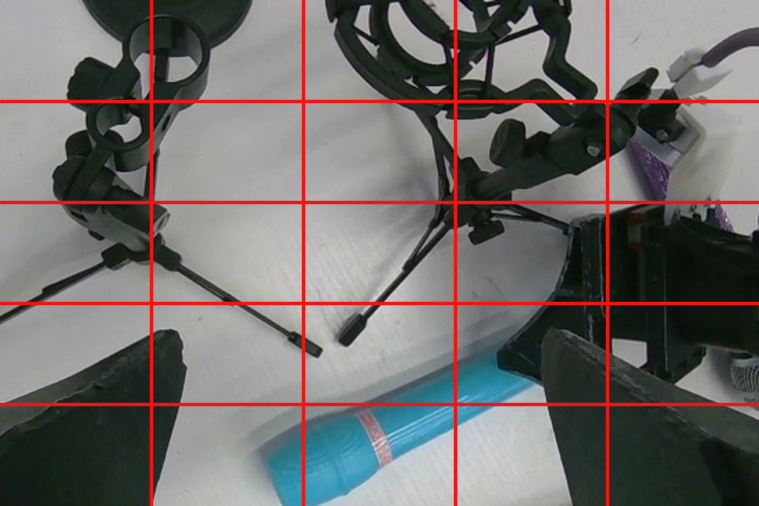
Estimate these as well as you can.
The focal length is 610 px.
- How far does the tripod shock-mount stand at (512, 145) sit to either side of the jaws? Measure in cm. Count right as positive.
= 6.3
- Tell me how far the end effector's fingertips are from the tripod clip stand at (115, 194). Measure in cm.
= 10.0
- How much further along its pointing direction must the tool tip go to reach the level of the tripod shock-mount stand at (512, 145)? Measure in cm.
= 13.2
